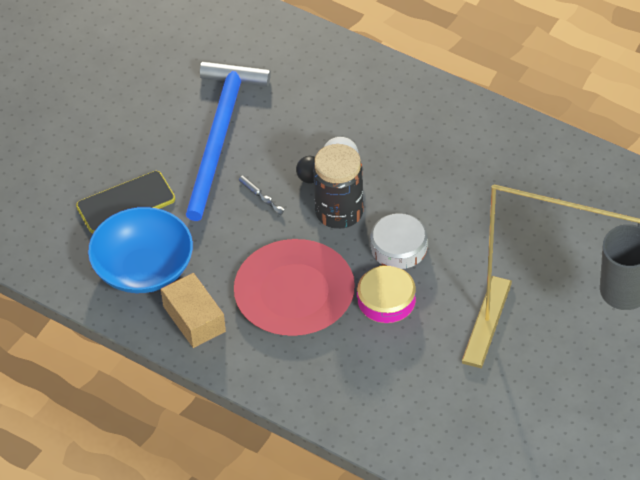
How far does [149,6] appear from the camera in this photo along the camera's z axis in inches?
143.42

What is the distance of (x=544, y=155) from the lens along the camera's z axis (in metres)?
3.418

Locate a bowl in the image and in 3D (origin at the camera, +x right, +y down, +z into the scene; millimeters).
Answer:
(140, 249), at (-271, 14, 3322)

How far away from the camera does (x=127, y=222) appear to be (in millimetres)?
3325

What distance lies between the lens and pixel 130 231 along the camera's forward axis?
3.329m

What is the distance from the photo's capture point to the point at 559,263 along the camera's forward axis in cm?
328.7

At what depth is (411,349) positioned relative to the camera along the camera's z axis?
3.198 meters

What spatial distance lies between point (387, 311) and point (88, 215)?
499mm

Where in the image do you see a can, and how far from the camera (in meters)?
[386,294], 3.217 meters

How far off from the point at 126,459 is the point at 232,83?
0.872 m

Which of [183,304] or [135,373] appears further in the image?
[135,373]

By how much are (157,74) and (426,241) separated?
56.6 centimetres

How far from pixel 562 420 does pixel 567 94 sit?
155.4cm

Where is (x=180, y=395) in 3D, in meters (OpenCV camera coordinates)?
(-0.261, 0.291, 4.120)

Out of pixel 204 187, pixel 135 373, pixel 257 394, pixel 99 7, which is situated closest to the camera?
pixel 257 394

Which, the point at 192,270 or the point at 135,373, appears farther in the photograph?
the point at 135,373

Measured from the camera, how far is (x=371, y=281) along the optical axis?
323.3 centimetres

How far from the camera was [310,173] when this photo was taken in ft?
11.045

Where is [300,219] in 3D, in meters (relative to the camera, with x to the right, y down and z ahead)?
(-0.030, -0.031, 3.354)
